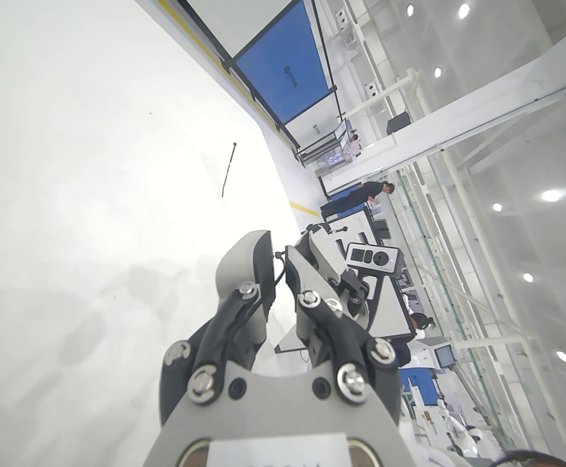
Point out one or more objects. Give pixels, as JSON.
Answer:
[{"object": "black strand", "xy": [283, 269]}, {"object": "loose zip tie", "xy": [227, 170]}]

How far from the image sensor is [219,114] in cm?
41.7

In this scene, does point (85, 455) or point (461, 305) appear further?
point (461, 305)

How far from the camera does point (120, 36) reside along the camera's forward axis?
24.0 cm

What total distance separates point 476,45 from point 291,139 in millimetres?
2734

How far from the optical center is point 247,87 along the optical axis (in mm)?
2180

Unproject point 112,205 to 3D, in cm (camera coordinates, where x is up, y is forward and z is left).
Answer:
(3.6, 17.9, 15.0)

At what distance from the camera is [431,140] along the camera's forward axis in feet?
9.089

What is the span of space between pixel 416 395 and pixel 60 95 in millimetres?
3946

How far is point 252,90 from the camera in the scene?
225.5 cm

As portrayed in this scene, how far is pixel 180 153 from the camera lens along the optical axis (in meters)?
0.279

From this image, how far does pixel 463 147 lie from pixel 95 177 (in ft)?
16.503

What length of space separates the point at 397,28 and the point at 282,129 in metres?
3.466

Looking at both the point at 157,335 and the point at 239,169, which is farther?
the point at 239,169

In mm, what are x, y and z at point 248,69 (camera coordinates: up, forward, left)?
(1782, 1990, 306)

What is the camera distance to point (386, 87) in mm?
4025

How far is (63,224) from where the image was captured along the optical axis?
144mm

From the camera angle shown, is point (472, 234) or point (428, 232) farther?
point (428, 232)
